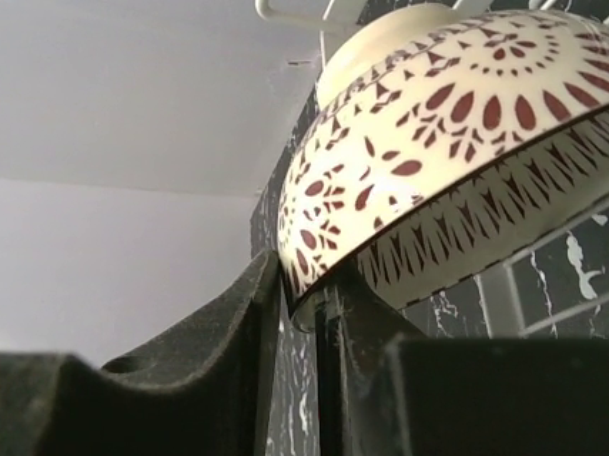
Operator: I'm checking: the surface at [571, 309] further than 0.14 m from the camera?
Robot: Yes.
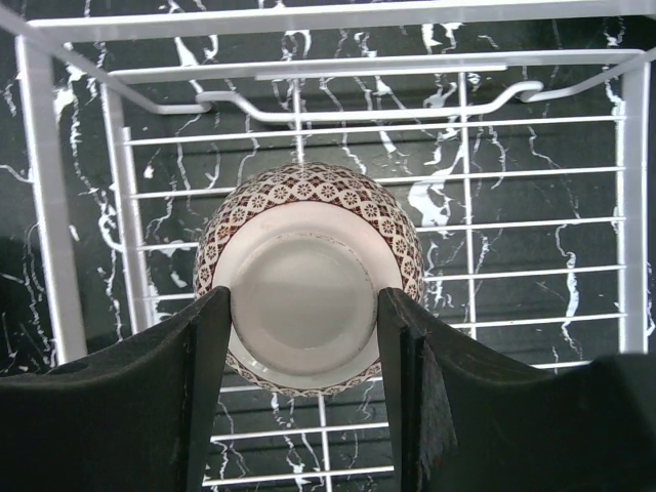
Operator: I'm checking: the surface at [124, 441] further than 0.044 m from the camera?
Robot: Yes.
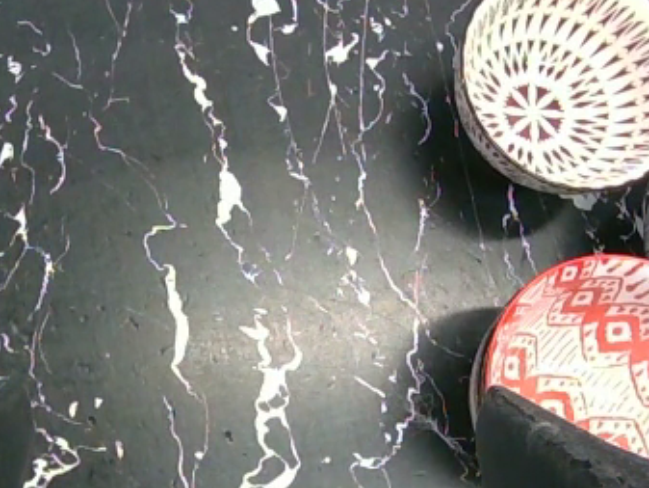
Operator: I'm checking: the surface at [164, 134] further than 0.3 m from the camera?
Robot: Yes.
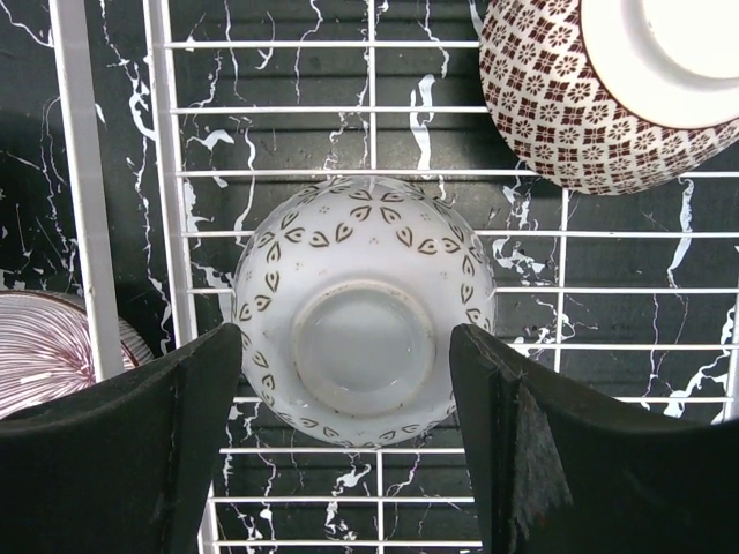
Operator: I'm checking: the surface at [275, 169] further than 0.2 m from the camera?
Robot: Yes.
